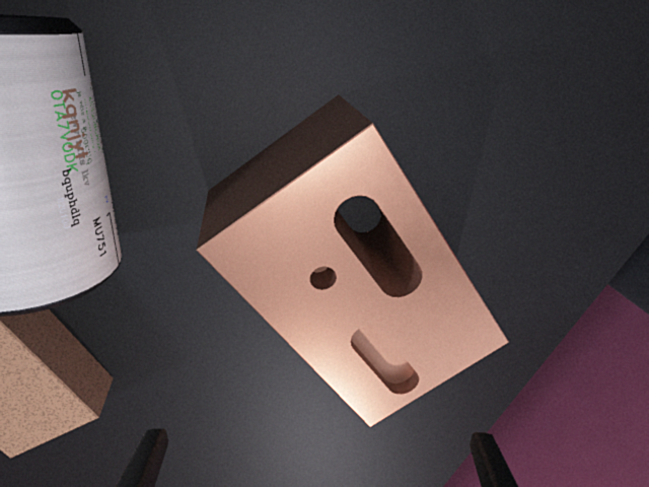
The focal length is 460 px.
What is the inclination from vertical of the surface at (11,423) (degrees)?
90

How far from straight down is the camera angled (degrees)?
28

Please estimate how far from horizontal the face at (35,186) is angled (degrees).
38

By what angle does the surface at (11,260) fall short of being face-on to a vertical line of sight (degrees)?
17

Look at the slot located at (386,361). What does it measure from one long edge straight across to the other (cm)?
1.7

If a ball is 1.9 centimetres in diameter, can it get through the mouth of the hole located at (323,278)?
No

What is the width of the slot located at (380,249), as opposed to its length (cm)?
2.0

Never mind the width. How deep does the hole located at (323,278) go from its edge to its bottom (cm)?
1.6

